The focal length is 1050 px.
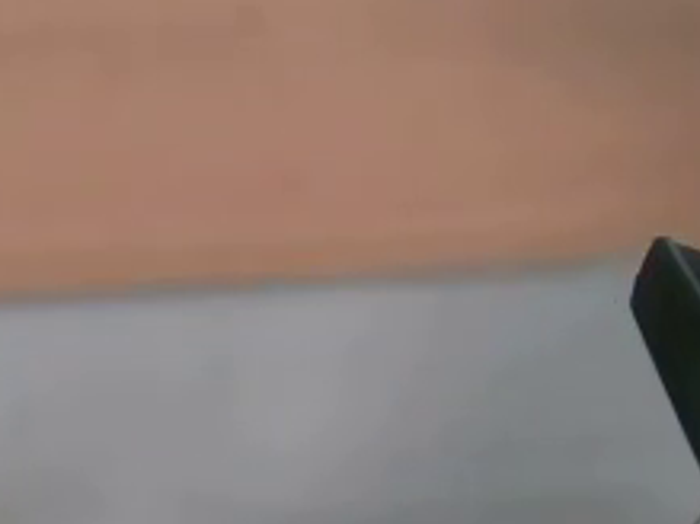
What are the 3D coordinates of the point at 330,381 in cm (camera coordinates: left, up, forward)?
(0.7, -3.8, 32.9)

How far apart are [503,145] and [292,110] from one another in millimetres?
68

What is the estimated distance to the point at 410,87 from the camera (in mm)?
360

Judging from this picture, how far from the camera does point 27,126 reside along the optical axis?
1.064 feet

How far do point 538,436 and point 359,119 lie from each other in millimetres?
127

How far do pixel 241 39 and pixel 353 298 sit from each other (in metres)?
0.116

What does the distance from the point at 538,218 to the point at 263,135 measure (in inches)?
3.45

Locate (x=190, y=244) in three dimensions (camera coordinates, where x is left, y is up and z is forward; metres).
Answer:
(0.046, 0.005, 0.298)

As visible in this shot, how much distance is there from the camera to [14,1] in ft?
1.214

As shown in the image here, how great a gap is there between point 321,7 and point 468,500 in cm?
19.1

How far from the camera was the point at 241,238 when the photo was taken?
30.3 cm

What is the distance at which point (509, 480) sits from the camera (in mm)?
397

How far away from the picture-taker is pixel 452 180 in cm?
33.1

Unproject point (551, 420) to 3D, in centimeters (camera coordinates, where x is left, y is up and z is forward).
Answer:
(-6.7, -5.4, 36.9)

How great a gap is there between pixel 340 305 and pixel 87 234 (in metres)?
0.075

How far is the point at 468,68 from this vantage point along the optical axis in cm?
37.2

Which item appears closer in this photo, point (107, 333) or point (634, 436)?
point (107, 333)

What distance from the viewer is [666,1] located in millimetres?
413

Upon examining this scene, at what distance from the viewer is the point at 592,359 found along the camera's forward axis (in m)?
0.344
